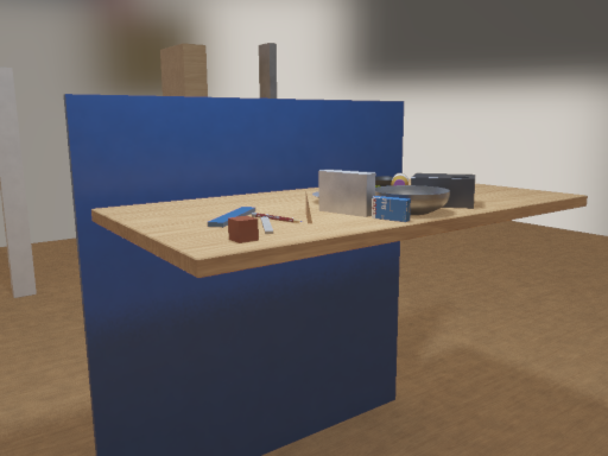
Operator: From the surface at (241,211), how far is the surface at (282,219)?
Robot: around 0.106 m
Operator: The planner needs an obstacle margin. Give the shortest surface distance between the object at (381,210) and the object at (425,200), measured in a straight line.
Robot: around 0.013 m
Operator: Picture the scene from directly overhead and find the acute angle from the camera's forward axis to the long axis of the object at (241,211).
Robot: around 14°
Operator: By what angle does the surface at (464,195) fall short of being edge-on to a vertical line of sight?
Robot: around 0°
